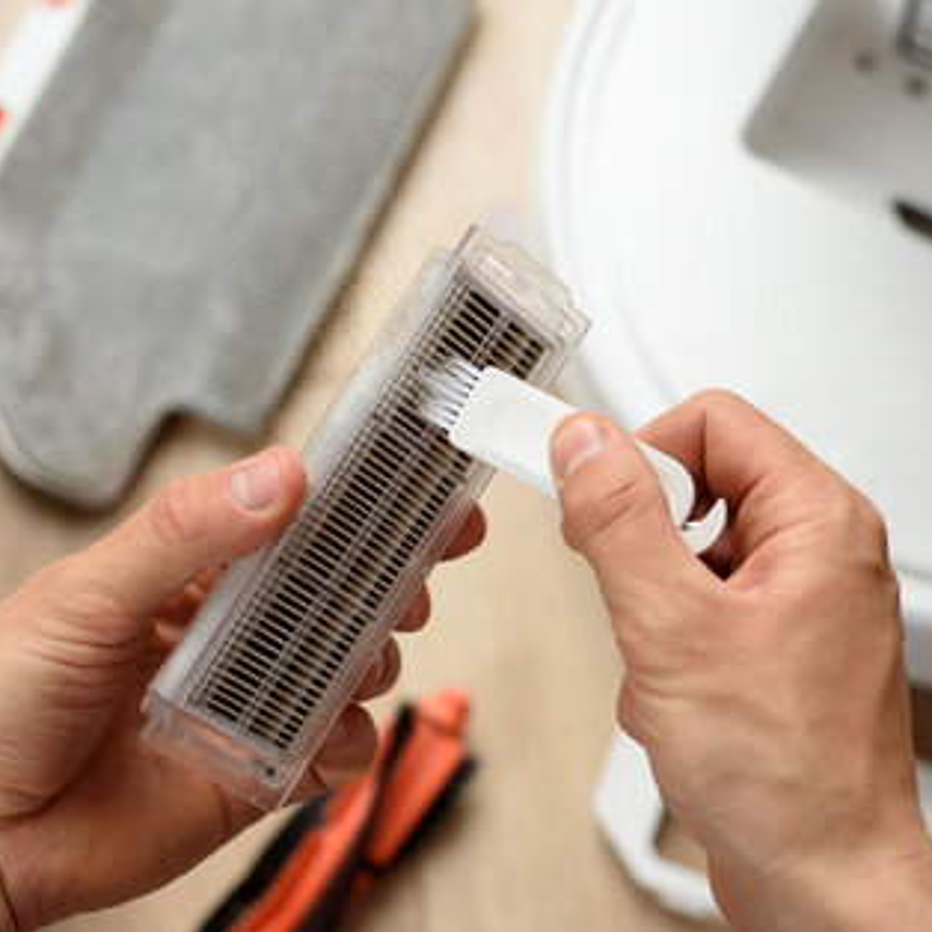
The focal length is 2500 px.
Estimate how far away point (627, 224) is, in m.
0.741
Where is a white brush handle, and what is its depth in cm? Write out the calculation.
Pixel: (526, 440)
Endpoints: (464, 405), (722, 523)
Apparent size = √((722 − 464)² + (523 − 405)²) = 284 px
Actual size ≈ 6.2 cm
Depth = focal length × actual size ÷ apparent size = 2500 × 6.2 ÷ 284 = 54.6 cm
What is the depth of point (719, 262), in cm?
74.1
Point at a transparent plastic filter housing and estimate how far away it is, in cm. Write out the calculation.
Pixel: (354, 526)
Endpoints: (206, 770), (526, 253)
Apparent size = √((526 − 206)² + (770 − 253)²) = 608 px
Actual size ≈ 13.5 cm
Depth = focal length × actual size ÷ apparent size = 2500 × 13.5 ÷ 608 = 55.5 cm
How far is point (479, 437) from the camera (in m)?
0.544
